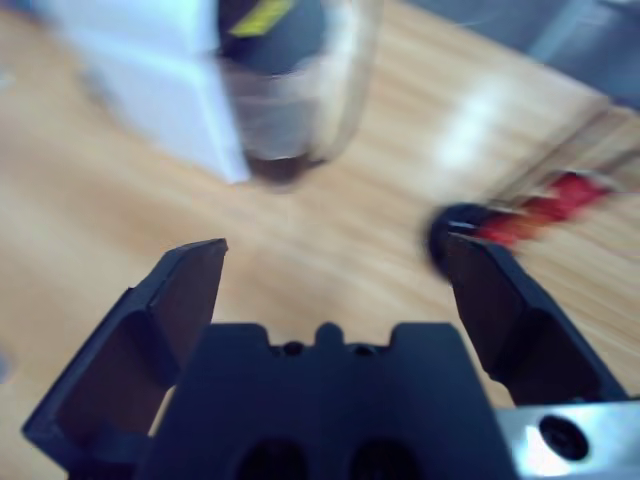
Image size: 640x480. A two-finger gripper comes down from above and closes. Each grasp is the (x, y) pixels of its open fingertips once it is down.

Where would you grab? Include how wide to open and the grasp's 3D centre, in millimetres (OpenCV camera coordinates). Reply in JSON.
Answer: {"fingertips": [[527, 161], [581, 242]], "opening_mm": 73, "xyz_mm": [171, -41, 224]}

